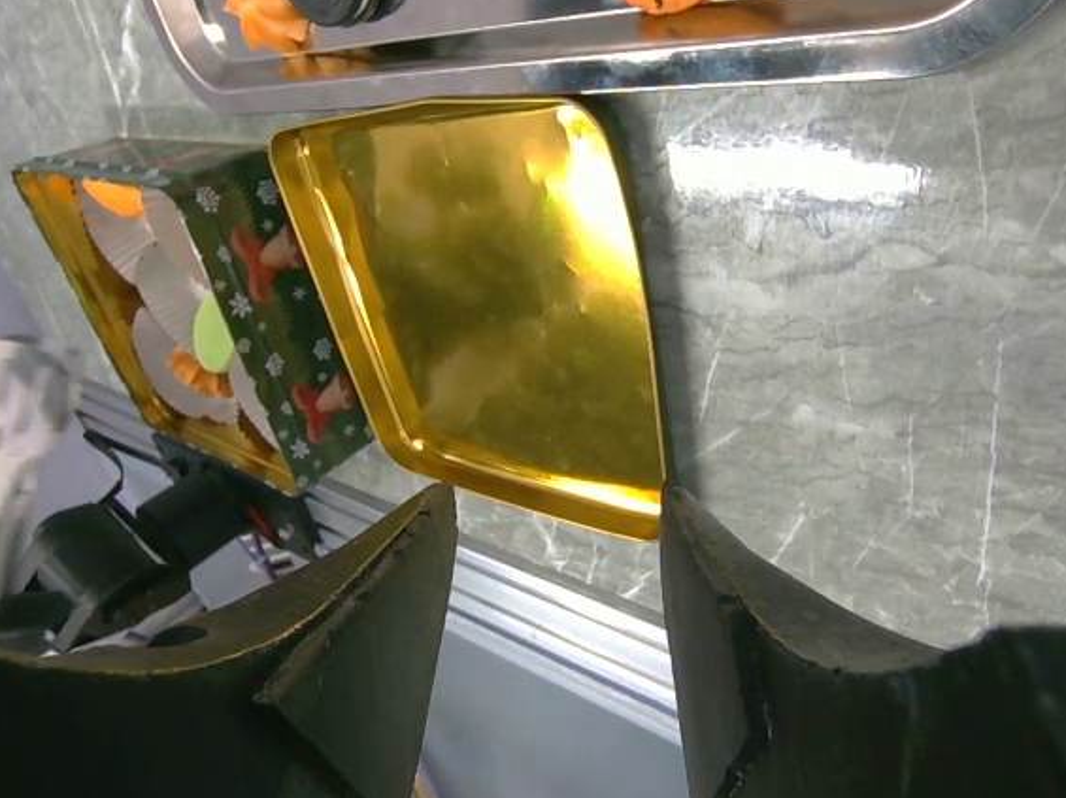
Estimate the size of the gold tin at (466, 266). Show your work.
True span ≈ 17.8 cm
Opposite edges: (433, 100), (513, 502)
Span in pixels = √((513 − 433)² + (502 − 100)²) = 410 px
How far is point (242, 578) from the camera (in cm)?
69.8
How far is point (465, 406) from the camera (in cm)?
35.5
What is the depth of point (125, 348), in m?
0.459
